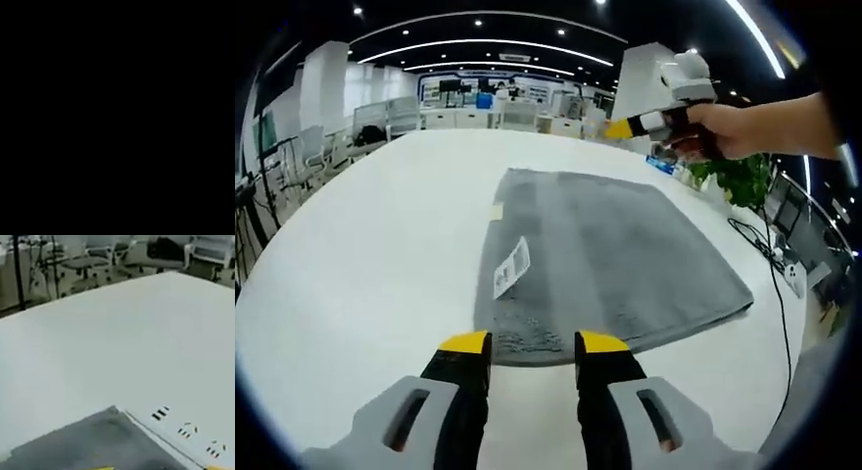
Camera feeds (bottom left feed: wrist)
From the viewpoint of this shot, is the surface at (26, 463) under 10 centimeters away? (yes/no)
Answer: no
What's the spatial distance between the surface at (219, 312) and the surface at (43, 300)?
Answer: 2522 millimeters
